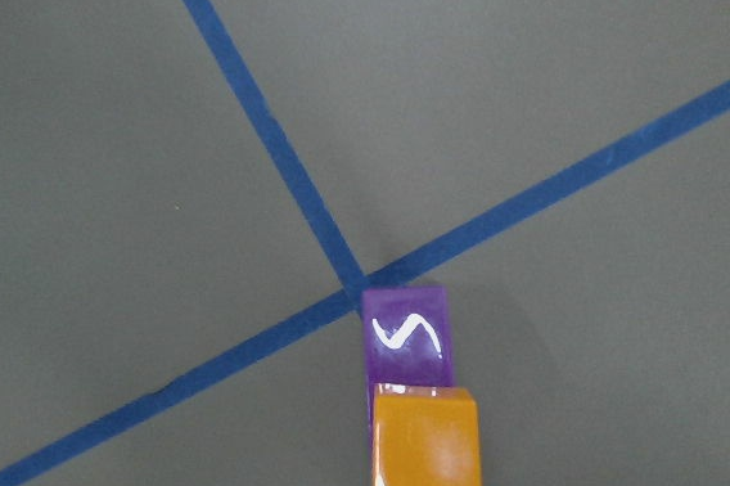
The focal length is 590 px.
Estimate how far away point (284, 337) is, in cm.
24.6
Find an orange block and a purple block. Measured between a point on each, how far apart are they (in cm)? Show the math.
Orange block: pixel (426, 427), depth: about 17.4 cm
Purple block: pixel (409, 345), depth: about 20.6 cm
Gap in the image plane: about 1.8 cm
Depth gap = 20.6 - 17.4 = 3.2 cm
Straight-line distance = sqrt(gap in the image plane^2 + depth gap^2) = sqrt(1.8^2 + 3.2^2) = 3.7 cm
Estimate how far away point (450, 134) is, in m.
0.237
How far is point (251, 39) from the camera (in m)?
0.249
